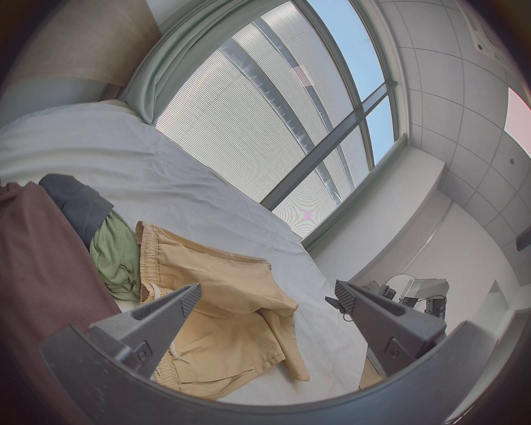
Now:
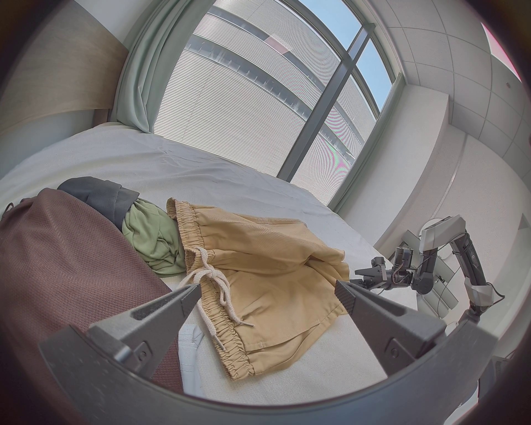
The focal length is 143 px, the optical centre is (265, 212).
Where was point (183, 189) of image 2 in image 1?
[159, 205]
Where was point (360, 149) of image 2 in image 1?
[348, 194]
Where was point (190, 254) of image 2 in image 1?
[145, 290]
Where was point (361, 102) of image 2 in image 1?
[359, 153]
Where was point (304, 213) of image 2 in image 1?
[274, 250]
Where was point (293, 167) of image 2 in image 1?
[280, 196]
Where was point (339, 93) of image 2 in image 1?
[344, 138]
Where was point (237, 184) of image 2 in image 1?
[216, 207]
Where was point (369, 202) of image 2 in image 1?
[342, 247]
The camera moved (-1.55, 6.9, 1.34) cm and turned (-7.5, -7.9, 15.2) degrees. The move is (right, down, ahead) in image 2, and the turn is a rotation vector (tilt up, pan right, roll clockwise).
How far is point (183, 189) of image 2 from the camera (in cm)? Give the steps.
Match in image 1: (159, 205)
Lens distortion: too large to triangulate
Estimated depth ≈ 35.6 cm
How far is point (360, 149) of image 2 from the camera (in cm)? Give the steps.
Match in image 1: (348, 194)
Lens distortion: too large to triangulate
Estimated depth ≈ 179.4 cm
